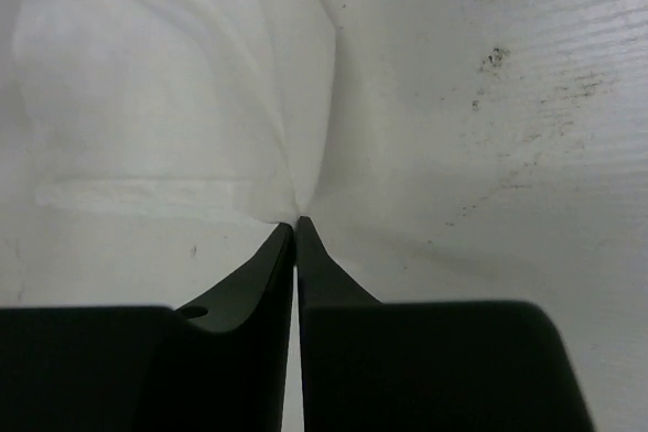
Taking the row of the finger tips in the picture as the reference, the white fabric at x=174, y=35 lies above it.
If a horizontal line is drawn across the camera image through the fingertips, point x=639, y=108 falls above it.
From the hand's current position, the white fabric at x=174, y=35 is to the left.
